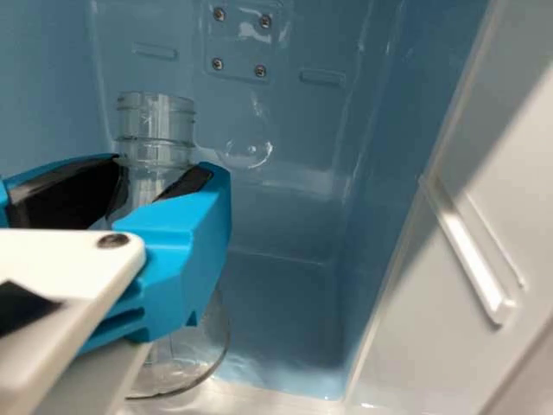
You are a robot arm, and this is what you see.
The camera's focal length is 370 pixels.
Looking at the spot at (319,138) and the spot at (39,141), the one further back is the spot at (319,138).
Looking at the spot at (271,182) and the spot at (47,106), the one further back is the spot at (271,182).
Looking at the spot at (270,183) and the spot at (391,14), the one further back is the spot at (270,183).
